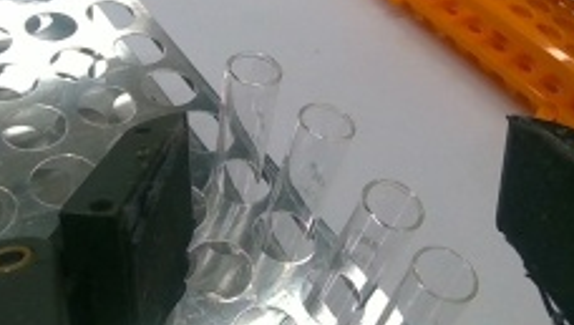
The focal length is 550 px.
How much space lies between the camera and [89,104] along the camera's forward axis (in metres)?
0.180

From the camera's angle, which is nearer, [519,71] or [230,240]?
[230,240]

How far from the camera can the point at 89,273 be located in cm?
7.3

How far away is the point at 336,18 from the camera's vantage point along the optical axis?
15.09 inches

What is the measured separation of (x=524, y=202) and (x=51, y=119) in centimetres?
14.1

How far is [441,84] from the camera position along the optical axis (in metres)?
0.358

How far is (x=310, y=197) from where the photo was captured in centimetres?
15.6

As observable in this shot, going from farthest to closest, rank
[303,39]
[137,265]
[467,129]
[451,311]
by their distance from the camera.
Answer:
[303,39], [467,129], [451,311], [137,265]

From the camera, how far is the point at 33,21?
0.662 ft

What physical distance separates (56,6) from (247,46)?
0.147 metres

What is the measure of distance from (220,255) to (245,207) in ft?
0.052

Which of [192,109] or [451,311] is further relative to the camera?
[192,109]

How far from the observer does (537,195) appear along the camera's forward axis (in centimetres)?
9.5

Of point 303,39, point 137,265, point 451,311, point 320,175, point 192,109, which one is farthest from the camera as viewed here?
point 303,39

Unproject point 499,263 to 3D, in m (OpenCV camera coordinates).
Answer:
(0.105, 0.050, 0.269)

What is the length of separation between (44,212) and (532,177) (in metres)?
0.123

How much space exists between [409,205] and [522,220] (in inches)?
1.18

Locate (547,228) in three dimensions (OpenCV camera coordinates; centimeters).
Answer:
(4.4, 1.1, 9.1)

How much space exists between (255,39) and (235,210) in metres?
0.210

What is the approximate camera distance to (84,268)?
7.3cm

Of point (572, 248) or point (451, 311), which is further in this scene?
point (451, 311)

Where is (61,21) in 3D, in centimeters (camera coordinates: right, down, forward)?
(-8.5, -5.3, 20.5)

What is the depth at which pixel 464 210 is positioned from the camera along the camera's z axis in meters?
0.288
